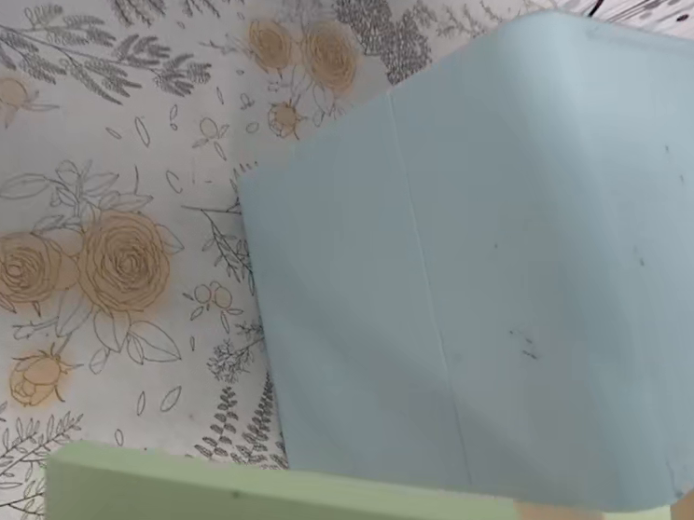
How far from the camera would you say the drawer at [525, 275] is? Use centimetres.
18.3 centimetres
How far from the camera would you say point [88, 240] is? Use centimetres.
24.6 centimetres
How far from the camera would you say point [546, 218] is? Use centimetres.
17.7 centimetres
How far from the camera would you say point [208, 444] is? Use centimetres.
26.7 centimetres
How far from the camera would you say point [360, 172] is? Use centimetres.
22.5 centimetres
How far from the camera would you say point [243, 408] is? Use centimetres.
28.2 centimetres
